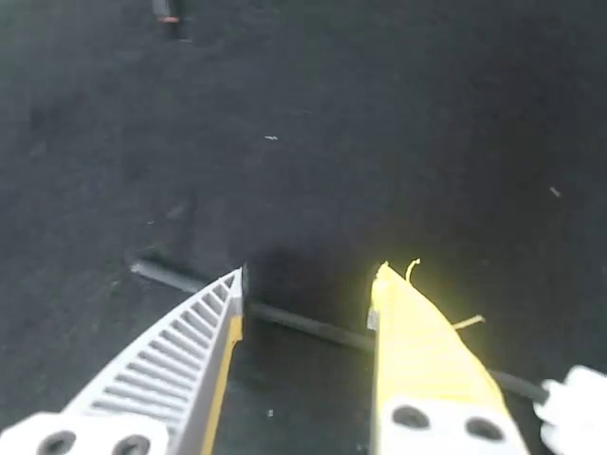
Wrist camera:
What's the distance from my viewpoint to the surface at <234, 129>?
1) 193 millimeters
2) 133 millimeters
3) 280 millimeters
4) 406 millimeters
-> 2) 133 millimeters
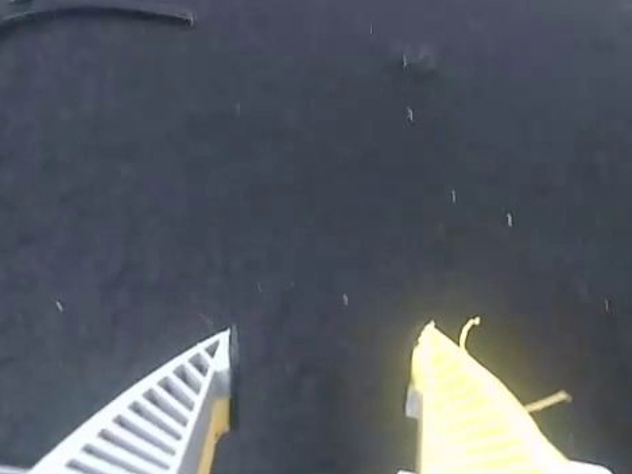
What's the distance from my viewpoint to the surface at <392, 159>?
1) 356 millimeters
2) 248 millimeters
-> 2) 248 millimeters
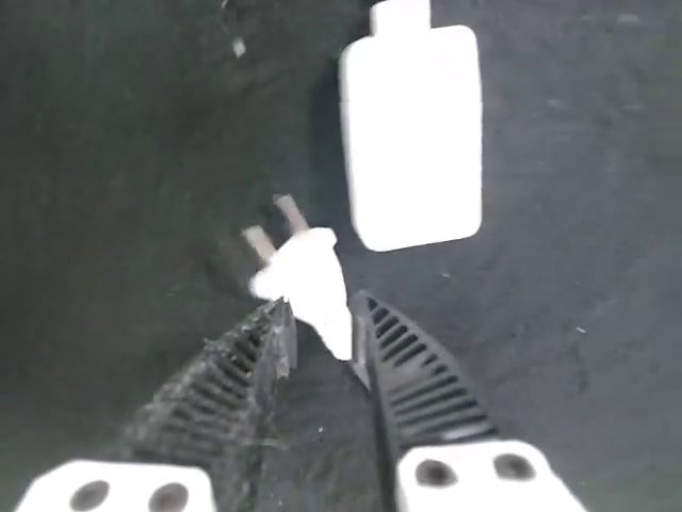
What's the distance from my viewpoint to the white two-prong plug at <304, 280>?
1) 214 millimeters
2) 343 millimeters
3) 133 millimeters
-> 3) 133 millimeters
